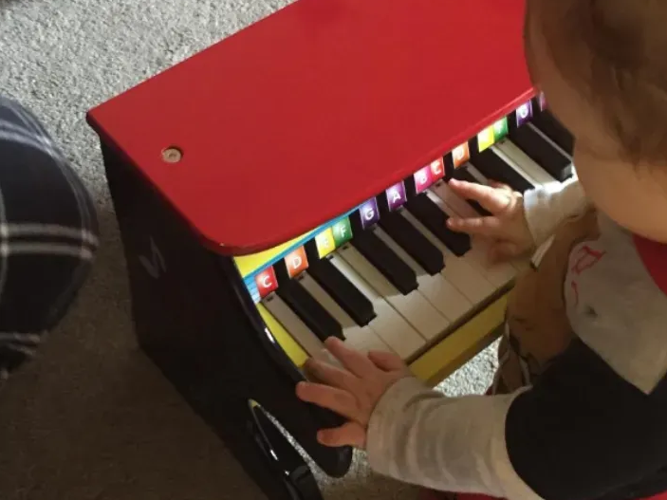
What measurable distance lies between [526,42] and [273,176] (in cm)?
26

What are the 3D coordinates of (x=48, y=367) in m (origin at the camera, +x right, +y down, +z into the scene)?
(-0.37, 0.15, 1.27)

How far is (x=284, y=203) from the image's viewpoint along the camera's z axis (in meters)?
0.80

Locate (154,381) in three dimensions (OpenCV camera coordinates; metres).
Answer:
(-0.23, 0.17, 1.26)

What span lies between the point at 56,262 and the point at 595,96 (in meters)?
0.43

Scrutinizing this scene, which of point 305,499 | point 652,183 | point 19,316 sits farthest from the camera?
point 305,499

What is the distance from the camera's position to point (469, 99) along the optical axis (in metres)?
0.87

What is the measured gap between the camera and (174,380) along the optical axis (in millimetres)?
1239

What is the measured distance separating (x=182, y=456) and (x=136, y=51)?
689mm

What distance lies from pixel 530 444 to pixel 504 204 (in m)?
0.27

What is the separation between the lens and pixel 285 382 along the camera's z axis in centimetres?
87

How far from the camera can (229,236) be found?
30.6 inches

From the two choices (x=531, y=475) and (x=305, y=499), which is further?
(x=305, y=499)

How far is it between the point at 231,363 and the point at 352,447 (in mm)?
163

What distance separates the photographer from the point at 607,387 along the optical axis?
72 cm

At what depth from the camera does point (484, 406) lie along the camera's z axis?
2.66ft

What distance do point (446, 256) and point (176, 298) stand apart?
28 centimetres

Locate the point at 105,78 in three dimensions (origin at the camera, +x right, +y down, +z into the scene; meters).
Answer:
(-0.36, -0.27, 1.53)

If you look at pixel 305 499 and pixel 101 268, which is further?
pixel 101 268

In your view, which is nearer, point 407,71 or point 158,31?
point 407,71

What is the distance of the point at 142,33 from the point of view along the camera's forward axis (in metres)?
1.59

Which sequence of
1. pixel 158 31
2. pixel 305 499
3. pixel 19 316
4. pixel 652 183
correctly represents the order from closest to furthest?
pixel 652 183 → pixel 19 316 → pixel 305 499 → pixel 158 31

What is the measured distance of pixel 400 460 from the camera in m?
0.85
